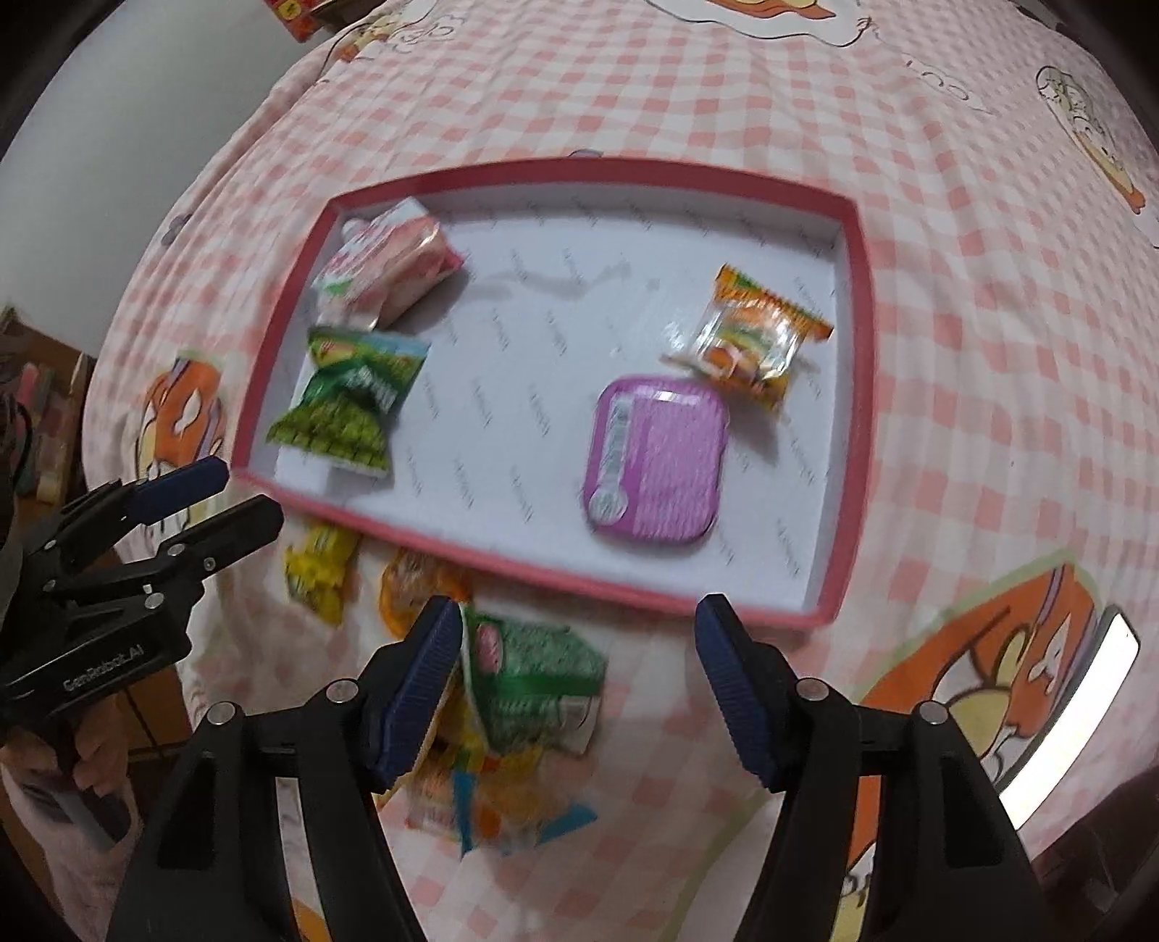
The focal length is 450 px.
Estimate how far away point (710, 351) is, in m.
0.147
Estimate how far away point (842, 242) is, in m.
0.148
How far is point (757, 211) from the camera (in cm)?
16.1
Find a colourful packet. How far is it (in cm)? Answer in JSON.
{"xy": [363, 377], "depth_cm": 16.9}
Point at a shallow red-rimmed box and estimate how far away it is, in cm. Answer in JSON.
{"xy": [541, 233], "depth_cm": 19.1}
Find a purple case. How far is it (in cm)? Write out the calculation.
Location: (661, 430)
Edge pixels: (646, 540), (664, 376)
Span in the image = sqrt((664 - 646)**2 + (540 - 376)**2) = 165 px
Real span ~ 5.8 cm
Distance from the camera = focal length * real span / span in the image = 450 * 5.8 / 165 = 15.8 cm
